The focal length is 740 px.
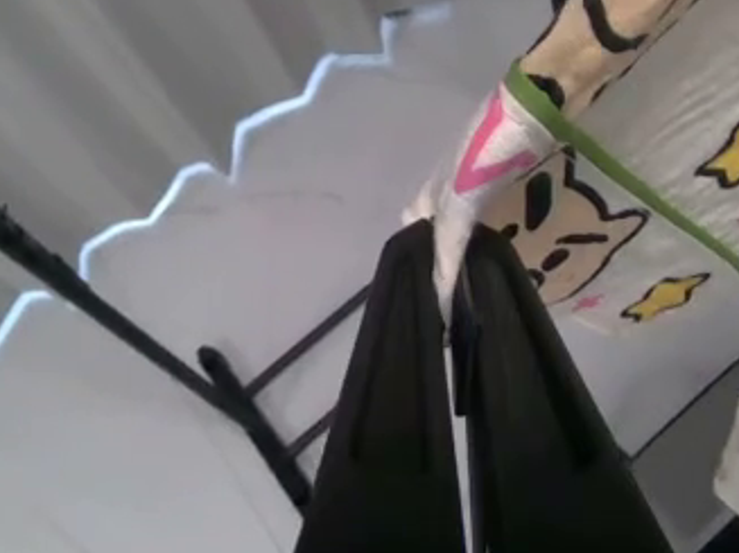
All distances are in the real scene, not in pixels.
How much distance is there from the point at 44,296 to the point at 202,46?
584 millimetres

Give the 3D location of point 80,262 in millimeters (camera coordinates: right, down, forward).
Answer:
(-580, -27, 1477)

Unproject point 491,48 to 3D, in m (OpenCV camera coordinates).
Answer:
(0.249, -0.462, 1.471)

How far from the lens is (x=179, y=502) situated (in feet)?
3.785

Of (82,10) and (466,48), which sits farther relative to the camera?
(466,48)

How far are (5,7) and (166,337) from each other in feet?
1.978

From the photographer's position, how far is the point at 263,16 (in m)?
1.411

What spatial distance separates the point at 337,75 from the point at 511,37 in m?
0.372

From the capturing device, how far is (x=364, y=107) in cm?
149.2

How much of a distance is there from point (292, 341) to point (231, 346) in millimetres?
115

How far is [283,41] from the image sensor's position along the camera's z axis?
1.473 meters

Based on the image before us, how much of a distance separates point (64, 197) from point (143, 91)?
25.5 cm

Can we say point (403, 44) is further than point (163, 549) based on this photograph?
Yes

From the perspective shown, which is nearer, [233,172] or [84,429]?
[84,429]

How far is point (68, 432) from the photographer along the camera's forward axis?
128.4cm

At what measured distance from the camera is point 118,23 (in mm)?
1260

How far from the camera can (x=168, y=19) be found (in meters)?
1.311

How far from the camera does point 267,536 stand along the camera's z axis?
108.1cm

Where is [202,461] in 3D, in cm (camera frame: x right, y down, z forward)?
(-26.6, 29.6, 117.8)

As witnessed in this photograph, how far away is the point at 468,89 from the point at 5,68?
827 millimetres

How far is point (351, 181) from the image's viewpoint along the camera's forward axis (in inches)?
55.07
